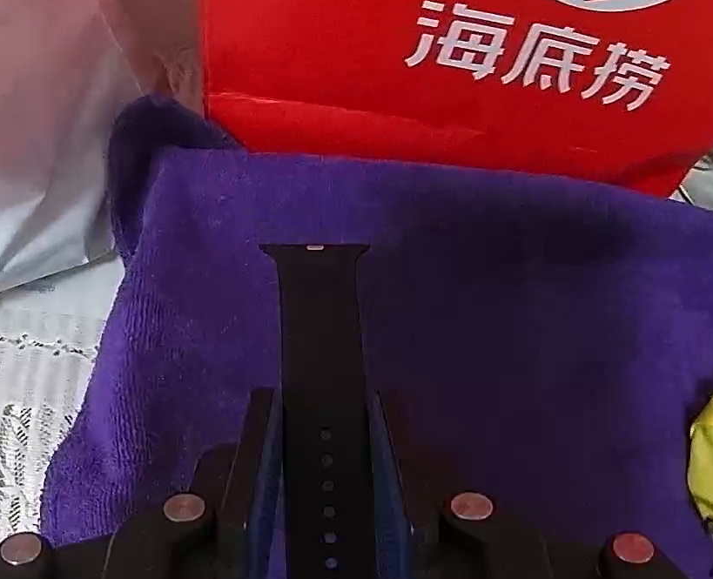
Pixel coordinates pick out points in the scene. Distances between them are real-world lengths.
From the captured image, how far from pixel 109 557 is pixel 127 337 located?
9.0 cm

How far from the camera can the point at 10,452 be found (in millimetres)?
146

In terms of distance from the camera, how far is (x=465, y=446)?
17.8cm

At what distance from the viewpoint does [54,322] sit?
0.562 feet

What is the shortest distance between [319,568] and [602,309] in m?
0.168

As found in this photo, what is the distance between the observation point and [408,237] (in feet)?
0.640

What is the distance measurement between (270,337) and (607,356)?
5.41 inches

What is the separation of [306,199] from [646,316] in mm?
160

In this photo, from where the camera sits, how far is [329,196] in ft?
0.606

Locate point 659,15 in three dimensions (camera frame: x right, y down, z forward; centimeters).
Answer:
(10.2, -8.8, 13.8)

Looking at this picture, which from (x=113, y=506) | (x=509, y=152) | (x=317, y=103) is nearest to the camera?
(x=113, y=506)

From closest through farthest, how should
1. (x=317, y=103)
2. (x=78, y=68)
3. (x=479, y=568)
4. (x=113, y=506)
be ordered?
1. (x=479, y=568)
2. (x=113, y=506)
3. (x=78, y=68)
4. (x=317, y=103)

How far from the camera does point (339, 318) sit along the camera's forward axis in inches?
5.27

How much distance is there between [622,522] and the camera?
0.172 m

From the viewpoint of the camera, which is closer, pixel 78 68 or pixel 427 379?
pixel 78 68

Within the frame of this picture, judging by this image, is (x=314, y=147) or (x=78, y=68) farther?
(x=314, y=147)

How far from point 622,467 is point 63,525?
0.193 m

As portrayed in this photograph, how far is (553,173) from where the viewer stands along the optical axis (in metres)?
0.209

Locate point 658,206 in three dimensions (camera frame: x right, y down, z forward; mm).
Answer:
(139, -36, 215)

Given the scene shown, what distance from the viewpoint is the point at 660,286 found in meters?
0.227

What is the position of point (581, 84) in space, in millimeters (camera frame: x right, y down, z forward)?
(81, -71, 167)
